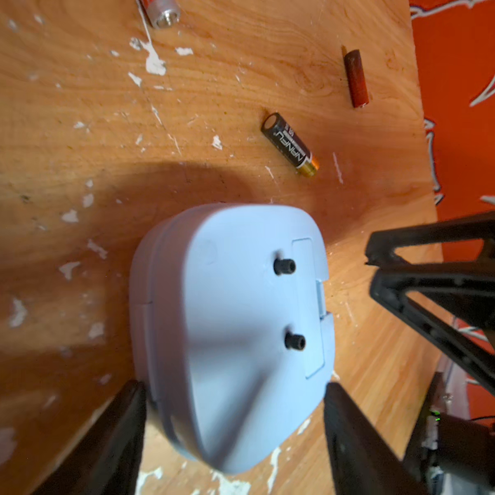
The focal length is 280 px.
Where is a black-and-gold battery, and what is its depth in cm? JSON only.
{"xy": [276, 129], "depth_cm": 16.8}
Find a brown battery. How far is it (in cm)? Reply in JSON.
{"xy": [359, 95], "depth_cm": 27.3}
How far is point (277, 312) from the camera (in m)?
0.112
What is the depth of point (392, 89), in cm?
38.1
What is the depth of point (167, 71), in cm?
12.8
